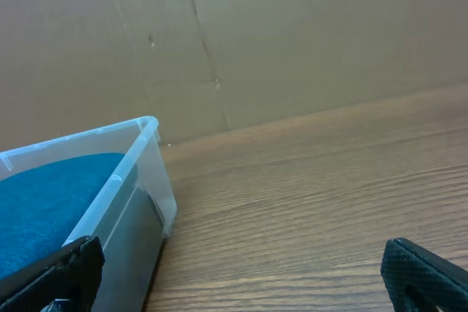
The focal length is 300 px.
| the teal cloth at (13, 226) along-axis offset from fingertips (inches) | 5.0 |
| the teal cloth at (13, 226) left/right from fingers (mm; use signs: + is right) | -192 |
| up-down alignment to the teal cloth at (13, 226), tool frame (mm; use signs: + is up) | -97 |
